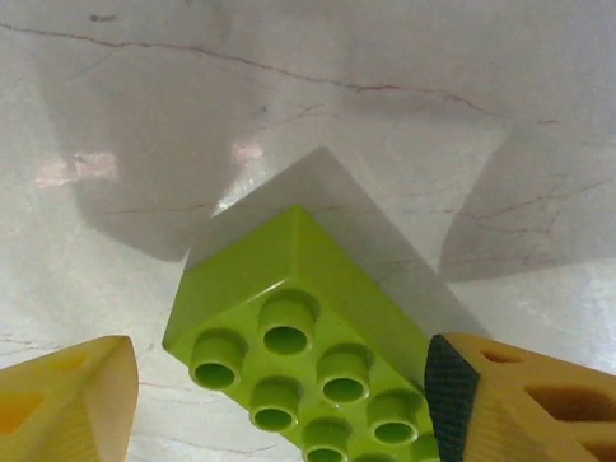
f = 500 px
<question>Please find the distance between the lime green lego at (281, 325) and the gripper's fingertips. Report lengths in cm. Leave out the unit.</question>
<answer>1.7</answer>
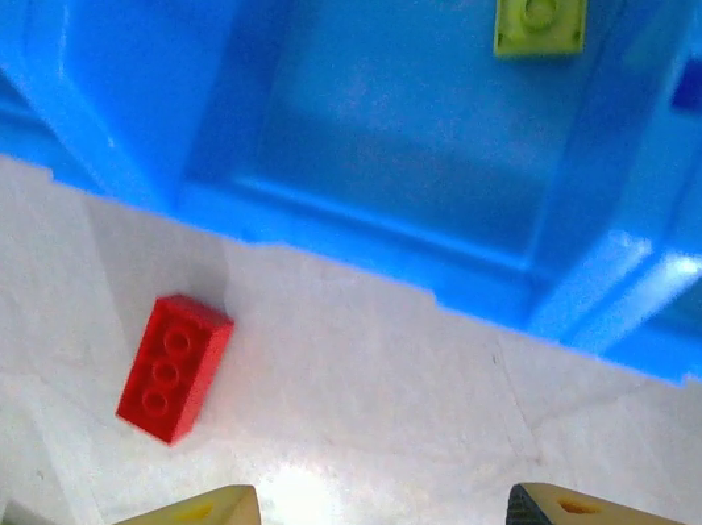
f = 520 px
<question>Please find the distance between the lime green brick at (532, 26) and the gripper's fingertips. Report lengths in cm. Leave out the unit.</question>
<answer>18.2</answer>
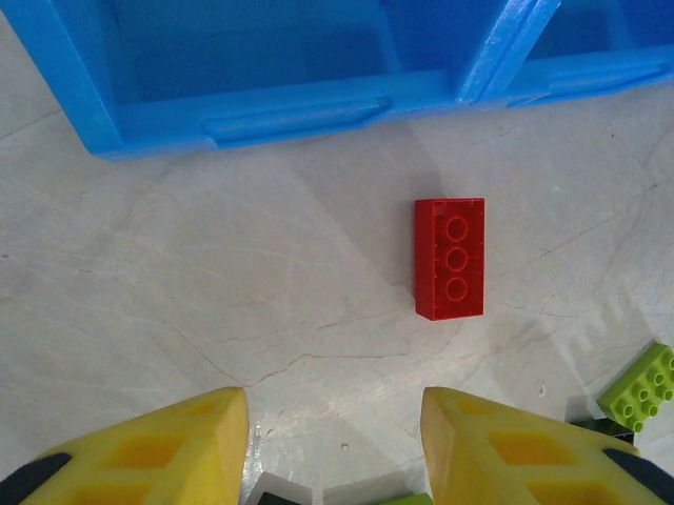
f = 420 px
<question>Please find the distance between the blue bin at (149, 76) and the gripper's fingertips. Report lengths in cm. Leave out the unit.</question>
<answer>17.4</answer>
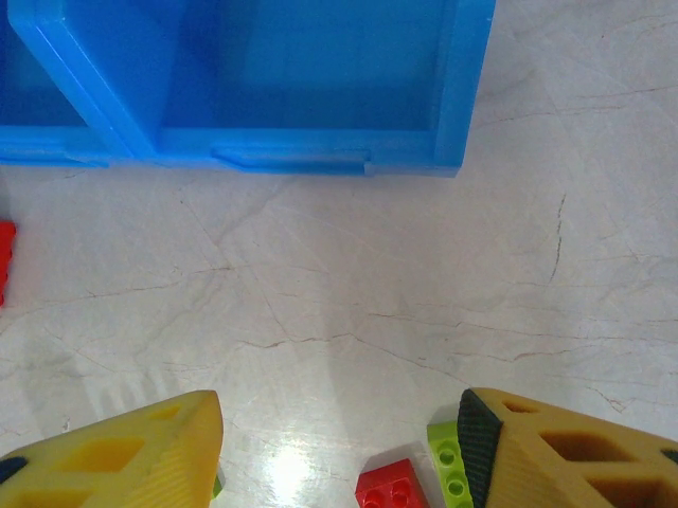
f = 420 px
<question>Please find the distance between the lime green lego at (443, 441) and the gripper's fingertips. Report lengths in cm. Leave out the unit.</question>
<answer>14.6</answer>
